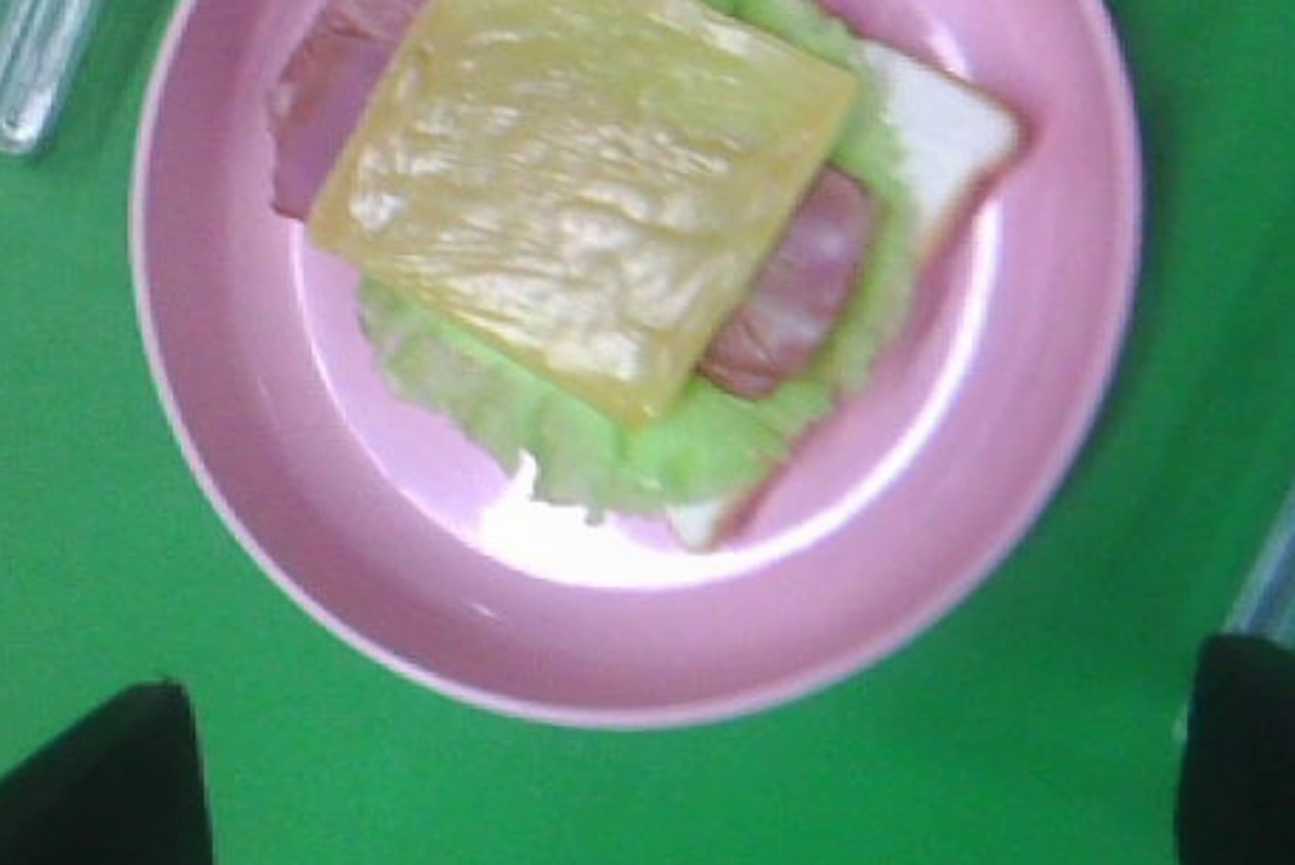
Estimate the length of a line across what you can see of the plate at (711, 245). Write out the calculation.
Actual size: about 20.4 cm
Edges: (134, 245), (1137, 245)
Size in pixels = 1137 - 134 = 1003 px
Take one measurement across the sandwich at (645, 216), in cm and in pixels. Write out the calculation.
Actual size: about 13.9 cm
Edges: (328, 3), (871, 368)
Size in pixels = sqrt((871 - 328)^2 + (368 - 3)^2) = 654 px
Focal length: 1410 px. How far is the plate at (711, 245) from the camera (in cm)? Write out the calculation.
Depth = focal length * actual size / size in pixels = 1410 * 20.4 / 1003 = 28.7 cm
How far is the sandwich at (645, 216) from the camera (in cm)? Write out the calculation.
Depth = focal length * actual size / size in pixels = 1410 * 13.9 / 654 = 30.0 cm
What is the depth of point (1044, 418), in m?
0.277
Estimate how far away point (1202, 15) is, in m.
0.287
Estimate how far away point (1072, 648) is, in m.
0.299
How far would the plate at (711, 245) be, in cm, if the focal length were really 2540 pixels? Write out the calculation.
Depth = focal length * actual size / size in pixels = 2540 * 20.4 / 1003 = 51.7 cm
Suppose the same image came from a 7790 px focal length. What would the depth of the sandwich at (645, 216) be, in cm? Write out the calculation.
Depth = focal length * actual size / size in pixels = 7790 * 13.9 / 654 = 165.6 cm
